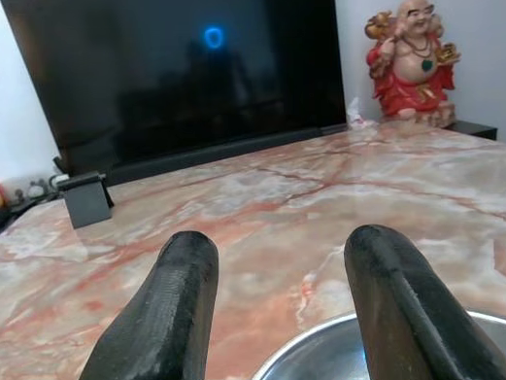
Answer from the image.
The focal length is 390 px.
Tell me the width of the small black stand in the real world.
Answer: 69mm.
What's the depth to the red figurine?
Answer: 1348mm.
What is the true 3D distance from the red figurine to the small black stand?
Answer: 1201mm.
